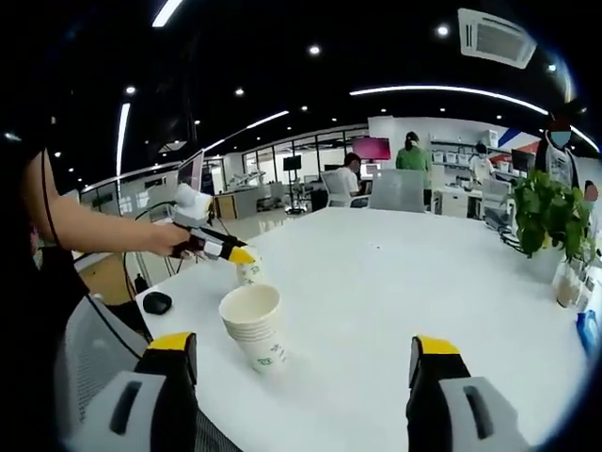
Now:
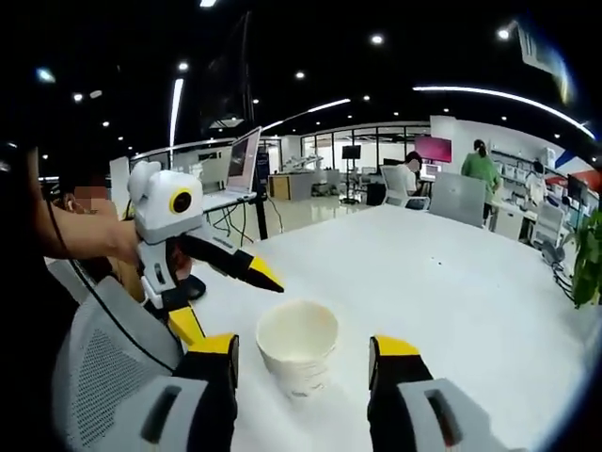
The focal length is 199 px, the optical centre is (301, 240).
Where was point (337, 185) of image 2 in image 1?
[281, 197]
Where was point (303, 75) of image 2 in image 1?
[242, 92]
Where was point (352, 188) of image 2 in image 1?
[296, 199]
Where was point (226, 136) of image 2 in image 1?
[170, 160]
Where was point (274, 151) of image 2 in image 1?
[217, 171]
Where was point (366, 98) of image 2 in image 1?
[304, 108]
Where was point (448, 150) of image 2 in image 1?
[386, 148]
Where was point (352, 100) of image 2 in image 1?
[290, 111]
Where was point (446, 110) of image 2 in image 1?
[383, 110]
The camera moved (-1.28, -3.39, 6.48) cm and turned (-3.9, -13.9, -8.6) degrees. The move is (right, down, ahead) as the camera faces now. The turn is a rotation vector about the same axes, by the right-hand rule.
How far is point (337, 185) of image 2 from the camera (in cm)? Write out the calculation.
Match in image 1: (281, 197)
Lens distortion: small
Corrected for the turn = (281, 197) rotated by (3.9, 13.9, 8.6) degrees = (337, 183)
Shift in y = 183 - 185 = -2 px, too small to triangulate
Depth ≈ 511.5 cm
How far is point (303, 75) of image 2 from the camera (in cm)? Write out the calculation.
Match in image 1: (242, 92)
Lens distortion: too large to triangulate
Depth ≈ 276.4 cm
